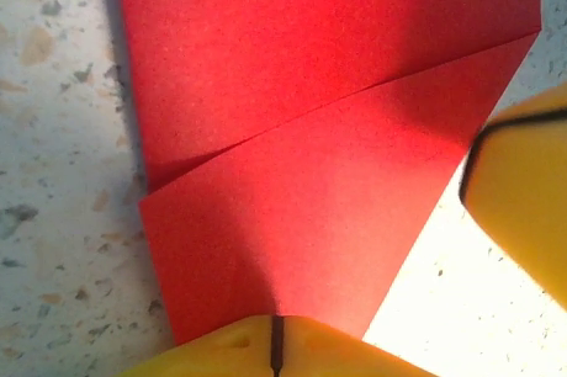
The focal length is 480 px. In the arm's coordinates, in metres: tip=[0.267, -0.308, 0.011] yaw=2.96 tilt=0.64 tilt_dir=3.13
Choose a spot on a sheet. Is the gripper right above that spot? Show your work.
Sheet: pixel (334, 54)
Spot straight below the gripper: (272, 335)
Error right in the picture ≈ 0.013 m
Error up in the picture ≈ 0.053 m
Picture right, in the arm's axes = (cos(yaw), sin(yaw)) = (cos(2.96), sin(2.96)) = (-0.984, 0.181)
Picture up, in the arm's axes = (-sin(yaw), cos(yaw)) = (-0.181, -0.984)
Move = error right · picture right + error up · picture up = 0.013 · (-0.984, 0.181) + 0.053 · (-0.181, -0.984) = (-0.022, -0.050) m
Goal = tip + move = (0.267, -0.308) + (-0.022, -0.050) = (0.245, -0.358) m
Length of the move = √((-0.022)² + (-0.050)²) = 0.055 m
Lined up (within 0.02 m)? 0.055 ≥ 0.02, so no
